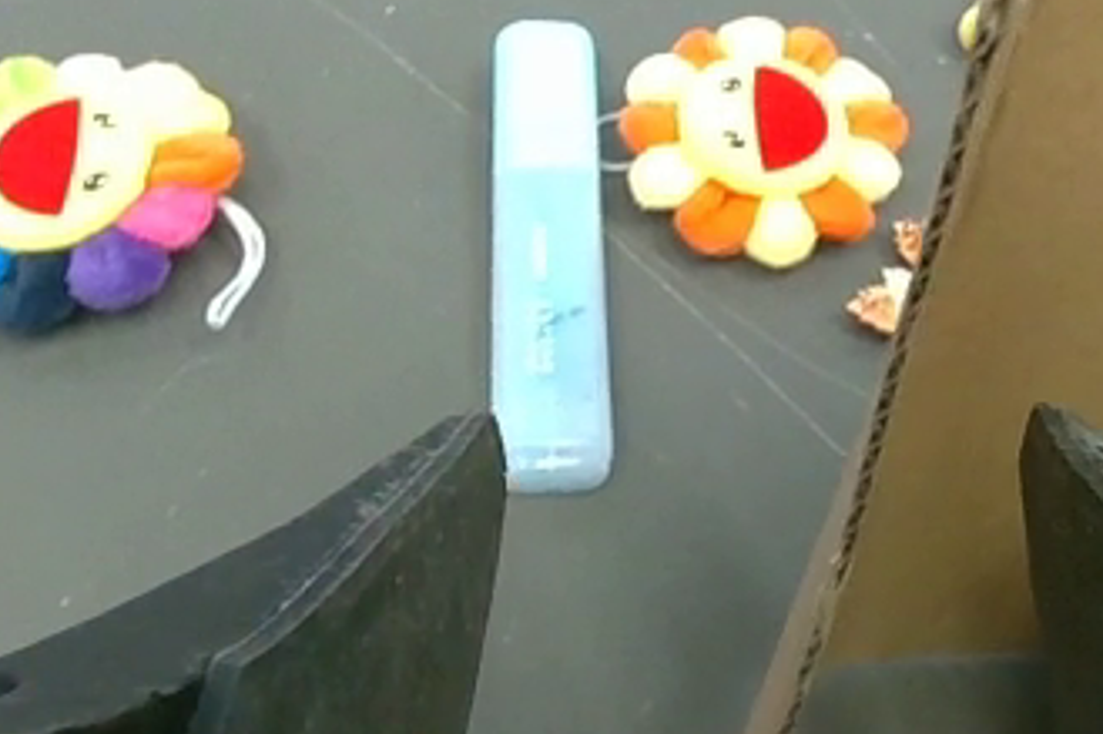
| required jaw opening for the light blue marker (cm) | 2.2 |
